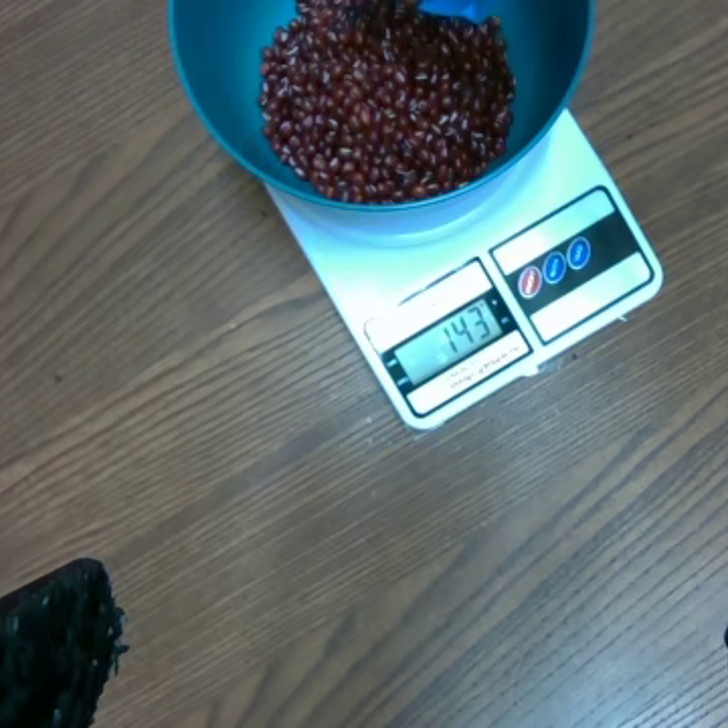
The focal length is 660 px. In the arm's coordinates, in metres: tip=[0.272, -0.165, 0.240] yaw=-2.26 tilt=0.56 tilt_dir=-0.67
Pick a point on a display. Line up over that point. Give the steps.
Display: at (470, 330)
Where the gripper would land: (439, 480)
Error right in the image ≈ 0.015 m
Error up in the image ≈ 0.077 m
Image right, in the arm's axes = (cos(yaw), sin(yaw)) = (cos(-2.26), sin(-2.26)) = (-0.636, -0.772)
Image up, in the arm's axes = (-sin(yaw), cos(yaw)) = (0.772, -0.636)
Move = error right · image right + error up · image up = 0.015 · (-0.636, -0.772) + 0.077 · (0.772, -0.636) = (0.050, -0.061) m
Target = tip + move = (0.272, -0.165) + (0.050, -0.061) = (0.322, -0.226) m
Length of the move = √(0.050² + (-0.061)²) = 0.079 m
Lined up already (within 0.02 m)? 0.079 ≥ 0.02, so no
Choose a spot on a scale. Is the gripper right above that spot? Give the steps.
Scale: at (474, 282)
Where the gripper would land: (439, 480)
Error right in the image ≈ 0.015 m
Error up in the image ≈ 0.101 m
Image right, in the arm's axes = (cos(yaw), sin(yaw)) = (cos(-2.26), sin(-2.26)) = (-0.636, -0.772)
Image up, in the arm's axes = (-sin(yaw), cos(yaw)) = (0.772, -0.636)
Move = error right · image right + error up · image up = 0.015 · (-0.636, -0.772) + 0.101 · (0.772, -0.636) = (0.068, -0.076) m
Target = tip + move = (0.272, -0.165) + (0.068, -0.076) = (0.340, -0.241) m
Length of the move = √(0.068² + (-0.076)²) = 0.102 m
Lined up (within 0.02 m)? 0.102 ≥ 0.02, so no
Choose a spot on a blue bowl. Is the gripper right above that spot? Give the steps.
Blue bowl: at (223, 29)
Where the gripper would land: (439, 480)
Error right in the image ≈ -0.098 m
Error up in the image ≈ 0.201 m
Image right, in the arm's axes = (cos(yaw), sin(yaw)) = (cos(-2.26), sin(-2.26)) = (-0.636, -0.772)
Image up, in the arm's axes = (-sin(yaw), cos(yaw)) = (0.772, -0.636)
Move = error right · image right + error up · image up = -0.098 · (-0.636, -0.772) + 0.201 · (0.772, -0.636) = (0.217, -0.052) m
Target = tip + move = (0.272, -0.165) + (0.217, -0.052) = (0.489, -0.217) m
Length of the move = √(0.217² + (-0.052)²) = 0.223 m
Lined up (within 0.02 m)? 0.223 ≥ 0.02, so no
